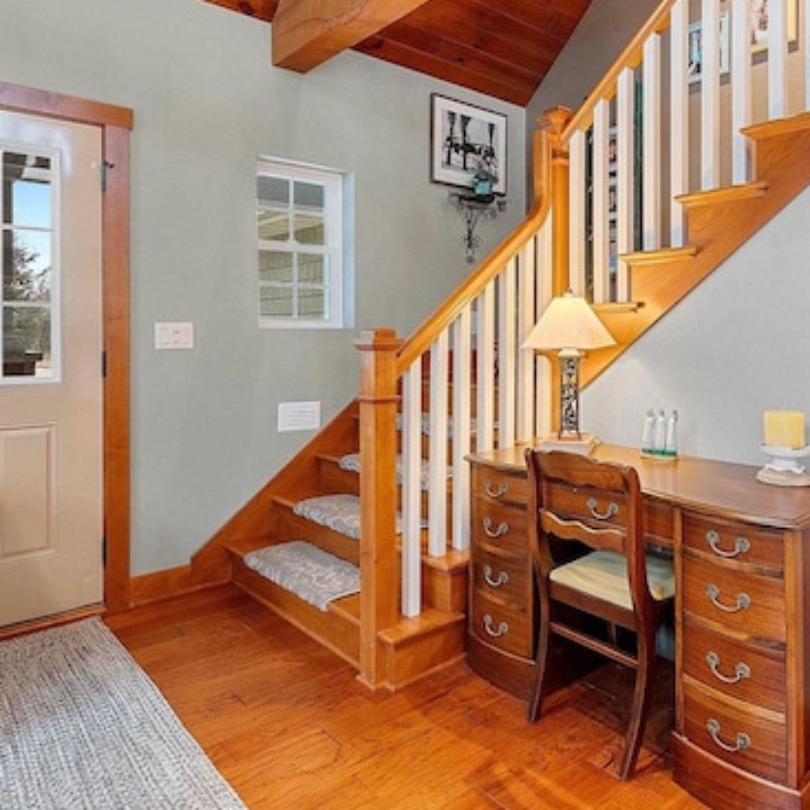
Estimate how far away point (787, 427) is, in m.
1.888
